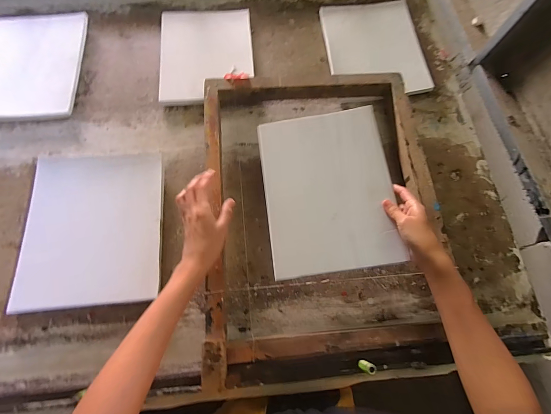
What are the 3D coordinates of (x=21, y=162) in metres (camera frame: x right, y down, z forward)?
(-0.489, -0.086, 0.551)

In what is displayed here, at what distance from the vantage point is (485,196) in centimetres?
54.9

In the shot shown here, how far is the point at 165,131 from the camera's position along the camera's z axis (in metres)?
0.582

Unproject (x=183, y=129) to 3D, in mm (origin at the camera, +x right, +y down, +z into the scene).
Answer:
(-189, -160, 585)

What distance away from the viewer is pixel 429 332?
0.415m

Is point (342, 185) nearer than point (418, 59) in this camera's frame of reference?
Yes

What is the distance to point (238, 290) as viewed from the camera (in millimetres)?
483

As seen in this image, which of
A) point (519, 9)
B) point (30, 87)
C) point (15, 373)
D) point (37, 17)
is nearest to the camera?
point (15, 373)

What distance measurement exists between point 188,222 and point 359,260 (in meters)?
0.264

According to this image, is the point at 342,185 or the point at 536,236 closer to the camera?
the point at 342,185

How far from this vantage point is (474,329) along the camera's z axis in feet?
1.155

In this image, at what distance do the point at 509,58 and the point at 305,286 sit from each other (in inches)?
36.69

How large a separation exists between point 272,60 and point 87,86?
0.403 m

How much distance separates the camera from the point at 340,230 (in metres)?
0.458

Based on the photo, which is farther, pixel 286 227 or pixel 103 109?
pixel 103 109

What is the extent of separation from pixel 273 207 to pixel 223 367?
0.800 feet

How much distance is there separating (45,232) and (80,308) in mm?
146

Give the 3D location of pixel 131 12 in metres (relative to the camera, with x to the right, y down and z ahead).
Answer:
(-0.344, -0.465, 0.683)

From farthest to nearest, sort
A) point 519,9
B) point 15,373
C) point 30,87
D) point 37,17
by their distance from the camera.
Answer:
point 519,9
point 37,17
point 30,87
point 15,373

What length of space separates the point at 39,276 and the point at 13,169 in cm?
22.7

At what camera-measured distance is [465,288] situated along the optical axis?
1.183 ft

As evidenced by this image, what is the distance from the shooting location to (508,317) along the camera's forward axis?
0.486 meters

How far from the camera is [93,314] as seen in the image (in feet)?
1.525
